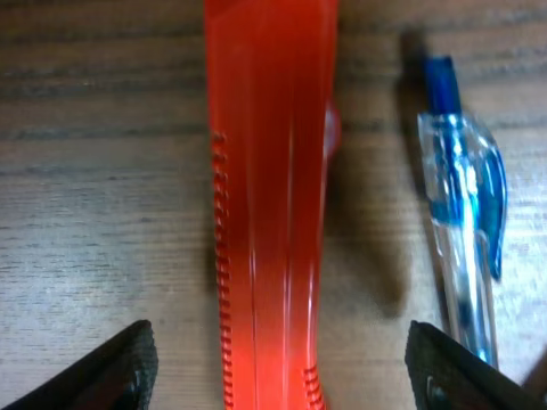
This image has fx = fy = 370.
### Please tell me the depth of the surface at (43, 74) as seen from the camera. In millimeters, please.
Around 84 millimeters.

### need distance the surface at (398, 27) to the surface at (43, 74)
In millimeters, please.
My estimate is 78 millimeters.

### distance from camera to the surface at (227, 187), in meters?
0.080 meters.

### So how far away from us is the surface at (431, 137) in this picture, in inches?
Roughly 3.0 inches.

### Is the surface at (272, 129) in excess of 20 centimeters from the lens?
no

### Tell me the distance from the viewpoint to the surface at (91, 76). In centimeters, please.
It's about 8.3 centimeters away.

